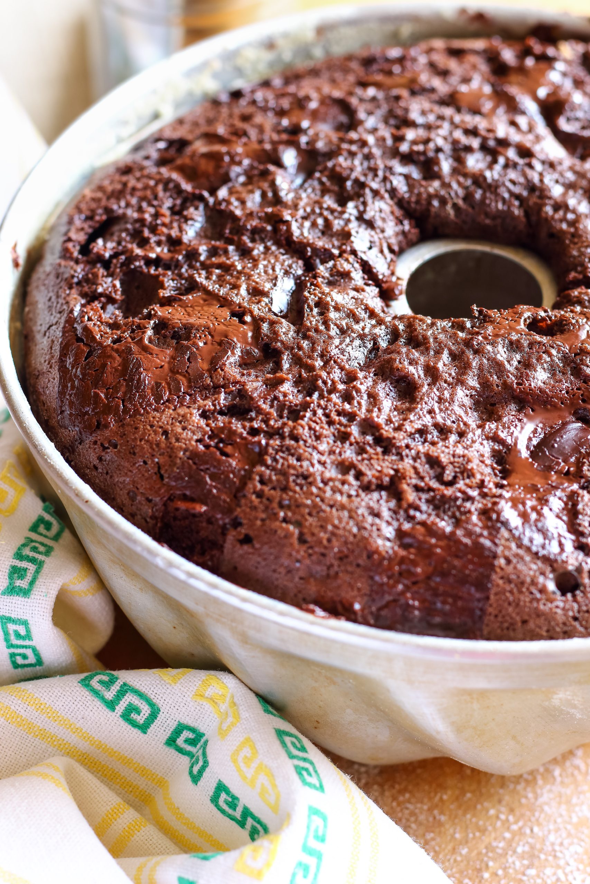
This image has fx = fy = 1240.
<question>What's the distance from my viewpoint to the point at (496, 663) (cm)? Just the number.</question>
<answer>25.1</answer>
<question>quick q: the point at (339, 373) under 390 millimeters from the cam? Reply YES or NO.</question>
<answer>YES</answer>
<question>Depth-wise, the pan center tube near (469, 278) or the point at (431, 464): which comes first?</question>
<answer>point at (431, 464)</answer>
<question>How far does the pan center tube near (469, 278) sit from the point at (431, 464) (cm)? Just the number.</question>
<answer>8.3</answer>
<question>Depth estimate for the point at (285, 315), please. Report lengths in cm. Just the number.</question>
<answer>29.9</answer>
